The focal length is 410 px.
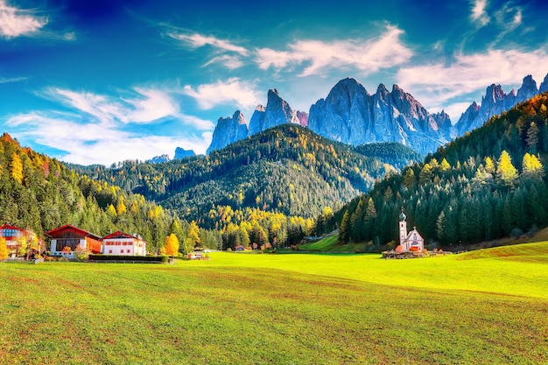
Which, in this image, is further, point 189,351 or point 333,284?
point 333,284

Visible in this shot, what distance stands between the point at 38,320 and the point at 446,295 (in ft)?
101

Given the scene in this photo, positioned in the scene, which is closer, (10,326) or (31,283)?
(10,326)

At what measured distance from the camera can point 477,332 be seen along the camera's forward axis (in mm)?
23594

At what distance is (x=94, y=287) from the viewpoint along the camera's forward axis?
34562mm

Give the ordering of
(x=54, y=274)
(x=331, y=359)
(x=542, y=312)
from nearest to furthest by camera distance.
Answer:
(x=331, y=359)
(x=542, y=312)
(x=54, y=274)

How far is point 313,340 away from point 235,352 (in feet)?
15.1

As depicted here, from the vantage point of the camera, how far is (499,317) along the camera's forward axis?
26578 millimetres

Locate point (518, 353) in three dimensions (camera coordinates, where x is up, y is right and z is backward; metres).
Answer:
(-8.43, 12.08, -20.16)

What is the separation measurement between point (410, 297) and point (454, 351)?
14.2 metres

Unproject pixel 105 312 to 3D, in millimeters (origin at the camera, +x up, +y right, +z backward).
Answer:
(-8205, -10601, -25688)

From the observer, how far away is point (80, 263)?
221 ft

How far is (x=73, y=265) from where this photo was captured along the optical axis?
5941 cm

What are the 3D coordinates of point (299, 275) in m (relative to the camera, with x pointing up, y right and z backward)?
(-11.54, 3.21, -50.78)

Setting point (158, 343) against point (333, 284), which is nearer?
point (158, 343)

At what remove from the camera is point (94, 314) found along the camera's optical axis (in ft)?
82.2

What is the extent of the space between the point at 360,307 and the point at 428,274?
28.5 meters

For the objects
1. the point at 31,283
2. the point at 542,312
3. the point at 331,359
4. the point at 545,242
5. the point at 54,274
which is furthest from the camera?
the point at 545,242

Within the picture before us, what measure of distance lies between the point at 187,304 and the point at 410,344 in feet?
52.9

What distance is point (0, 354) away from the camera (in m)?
17.9

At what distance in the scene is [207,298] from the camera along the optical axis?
33.0 metres

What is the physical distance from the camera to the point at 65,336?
816 inches

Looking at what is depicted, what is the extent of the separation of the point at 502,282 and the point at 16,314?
148 ft
